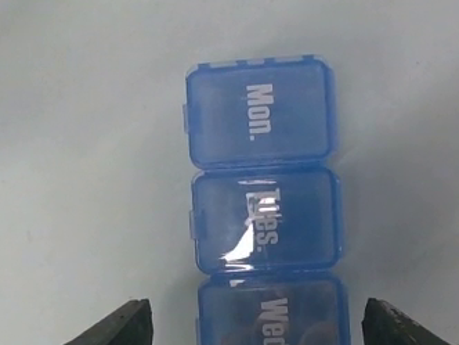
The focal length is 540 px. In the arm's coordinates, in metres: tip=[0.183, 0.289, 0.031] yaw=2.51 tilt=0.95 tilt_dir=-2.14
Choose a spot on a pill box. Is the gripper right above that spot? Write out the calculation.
Pill box: pixel (264, 219)
Going straight down, the gripper lands at: (256, 311)
Gap right in the picture ≈ 0.003 m
Gap up in the picture ≈ 0.025 m
Picture right, in the arm's axes = (cos(yaw), sin(yaw)) = (cos(2.51), sin(2.51)) = (-0.807, 0.590)
Picture up, in the arm's axes = (-sin(yaw), cos(yaw)) = (-0.590, -0.807)
Move = gap right × picture right + gap up × picture up = 0.003 × (-0.807, 0.590) + 0.025 × (-0.590, -0.807) = (-0.017, -0.018) m
Goal = tip + move = (0.183, 0.289) + (-0.017, -0.018) = (0.166, 0.271) m
Length of the move = √((-0.017)² + (-0.018)²) = 0.025 m
Lined up (within 0.02 m)? 0.025 ≥ 0.02, so no
